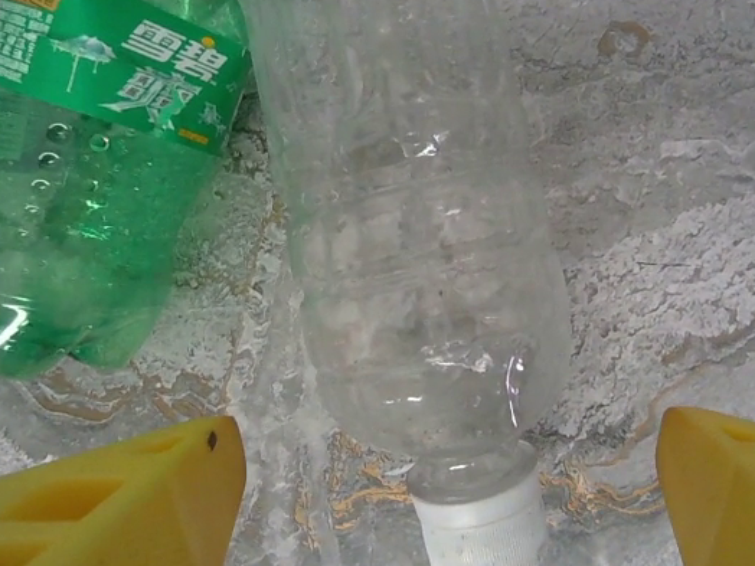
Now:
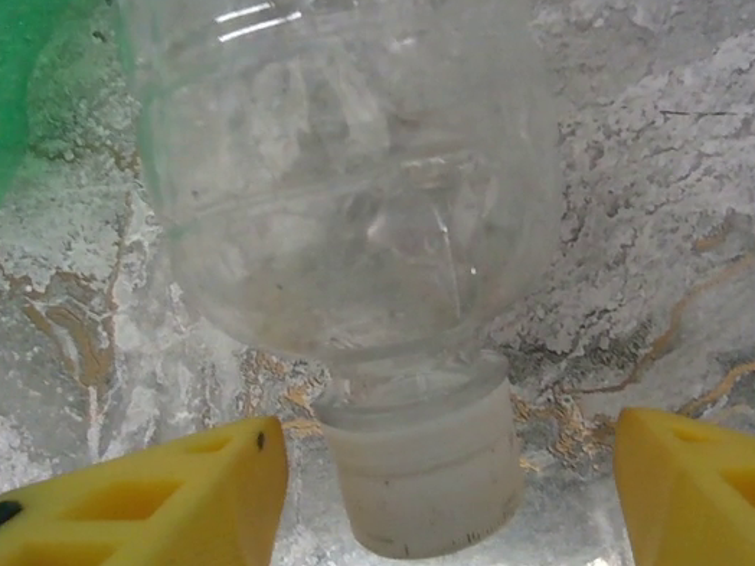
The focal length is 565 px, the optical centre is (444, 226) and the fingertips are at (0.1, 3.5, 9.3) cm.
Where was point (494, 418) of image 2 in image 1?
[530, 490]
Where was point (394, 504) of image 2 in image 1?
[466, 551]
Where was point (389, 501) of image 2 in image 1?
[463, 549]
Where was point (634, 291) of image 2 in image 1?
[621, 391]
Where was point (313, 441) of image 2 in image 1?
[384, 504]
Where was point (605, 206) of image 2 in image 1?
[599, 330]
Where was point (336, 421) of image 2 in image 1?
[425, 495]
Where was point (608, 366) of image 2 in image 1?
[604, 446]
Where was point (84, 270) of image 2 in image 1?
[203, 371]
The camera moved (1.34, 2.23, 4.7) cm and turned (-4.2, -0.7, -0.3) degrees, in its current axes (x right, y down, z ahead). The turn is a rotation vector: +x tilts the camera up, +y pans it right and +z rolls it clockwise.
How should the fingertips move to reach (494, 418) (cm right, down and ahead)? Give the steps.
Same point in image 1: (530, 490)
Lens distortion: small
With the camera's turn undone = (530, 490) rotated by (4.2, 0.7, 0.3) degrees = (533, 442)
Parallax in x = 533 - 494 = 39 px
Pixels from centre = 533 - 444 = 89 px
Depth = (focal length * move right - pixels from centre * move ahead) / parallax = (565 * 1.34 - 89 * 4.7) / 39 = (757.1 - 418.3) / 39 = 338.8 / 39 = 8.7 cm
Right of the camera = (x - centre x) * depth / focal length = (494 - 444) * 8.7 / 565 = 0.8 cm
Down from the camera = (y - centre y) * depth / focal length = (418 - 226) * 8.7 / 565 = 3.0 cm
From the fingertips = (right, down, depth) - fingertips = (0.8, 3.0, 8.7) - (0.1, 3.5, 9.3) = (0.7, -0.5, -0.6) cm
Between the fingers? yes
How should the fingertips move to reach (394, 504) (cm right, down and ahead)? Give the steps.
Same point in image 1: (466, 551)
Lens distortion: small
With the camera's turn undone = (466, 551) rotated by (4.2, 0.7, 0.3) degrees = (470, 498)
Parallax in x = 470 - 394 = 76 px
Pixels from centre = 470 - 444 = 26 px
Depth = (focal length * move right - pixels from centre * move ahead) / parallax = (565 * 1.34 - 26 * 4.7) / 76 = (757.1 - 122.2) / 76 = 634.9 / 76 = 8.4 cm
Right of the camera = (x - centre x) * depth / focal length = (394 - 444) * 8.4 / 565 = -0.7 cm
Down from the camera = (y - centre y) * depth / focal length = (504 - 226) * 8.4 / 565 = 4.1 cm
From the fingertips = (right, down, depth) - fingertips = (-0.7, 4.1, 8.4) - (0.1, 3.5, 9.3) = (-0.8, 0.6, -0.9) cm
Between the fingers? yes
